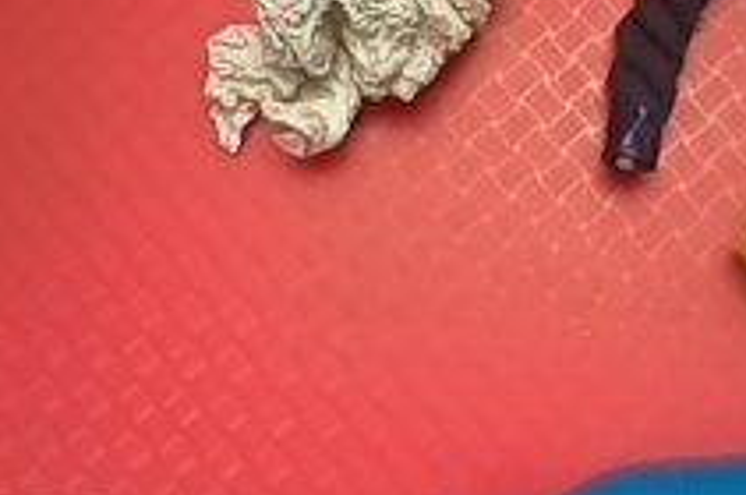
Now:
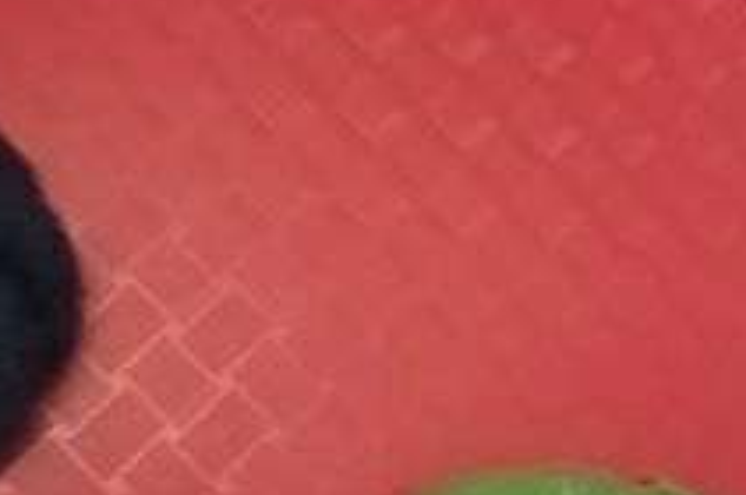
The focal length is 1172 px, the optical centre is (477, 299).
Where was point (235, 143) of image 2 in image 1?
out of view
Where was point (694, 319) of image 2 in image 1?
out of view
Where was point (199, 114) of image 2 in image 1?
out of view
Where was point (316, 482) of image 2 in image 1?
out of view
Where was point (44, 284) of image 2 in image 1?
out of view
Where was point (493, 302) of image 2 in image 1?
out of view
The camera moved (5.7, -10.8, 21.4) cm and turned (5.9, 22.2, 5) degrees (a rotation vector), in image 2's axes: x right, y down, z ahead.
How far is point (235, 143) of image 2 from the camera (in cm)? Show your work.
Match in image 1: out of view, so can't triangulate
Estimated depth ~ 15.2 cm
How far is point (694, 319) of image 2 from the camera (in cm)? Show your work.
Match in image 1: out of view, so can't triangulate
Estimated depth ~ 17.0 cm
